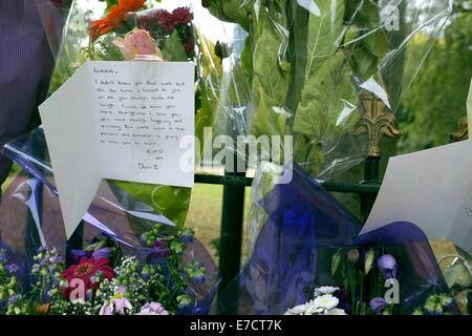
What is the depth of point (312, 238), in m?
0.78
